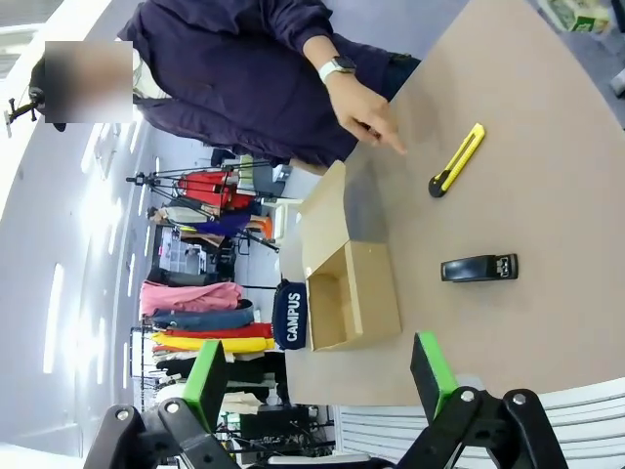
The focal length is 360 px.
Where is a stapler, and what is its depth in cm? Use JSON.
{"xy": [479, 269], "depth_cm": 40.9}
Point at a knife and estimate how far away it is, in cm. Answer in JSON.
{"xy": [458, 159], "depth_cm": 51.0}
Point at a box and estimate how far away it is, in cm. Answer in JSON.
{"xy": [354, 294], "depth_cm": 62.9}
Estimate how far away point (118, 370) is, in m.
5.655
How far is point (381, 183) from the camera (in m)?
0.732
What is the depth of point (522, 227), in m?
0.399
